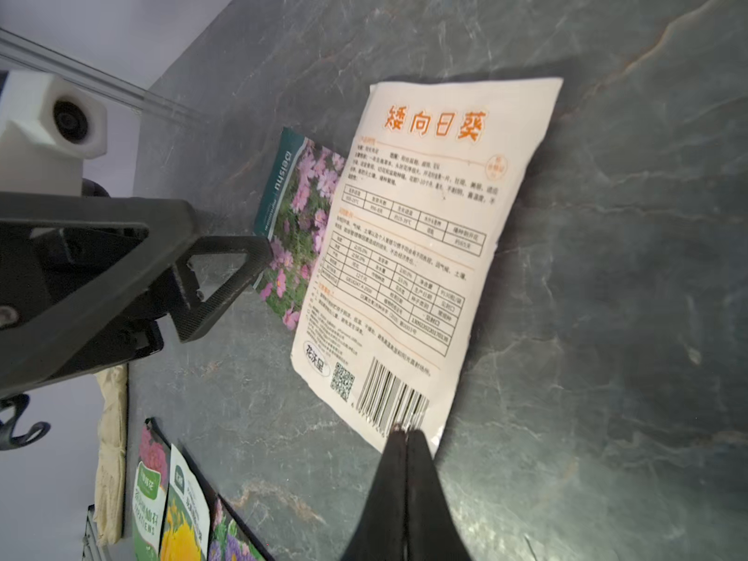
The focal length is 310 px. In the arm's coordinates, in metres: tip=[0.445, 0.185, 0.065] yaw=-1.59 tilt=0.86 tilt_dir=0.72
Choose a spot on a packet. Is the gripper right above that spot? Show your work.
Packet: pixel (444, 143)
Spot straight below the gripper: (474, 414)
Gap right in the image ≈ -0.007 m
Gap up in the image ≈ 0.112 m
Image right, in the arm's axes = (cos(yaw), sin(yaw)) = (cos(-1.59), sin(-1.59)) = (-0.019, -1.000)
Image up, in the arm's axes = (-sin(yaw), cos(yaw)) = (1.000, -0.019)
Move = gap right × image right + gap up × image up = -0.007 × (-0.019, -1.000) + 0.112 × (1.000, -0.019) = (0.112, 0.005) m
Goal = tip + move = (0.445, 0.185) + (0.112, 0.005) = (0.557, 0.190) m
Length of the move = √(0.112² + 0.005²) = 0.112 m
Lined up (within 0.02 m)? 0.112 ≥ 0.02, so no
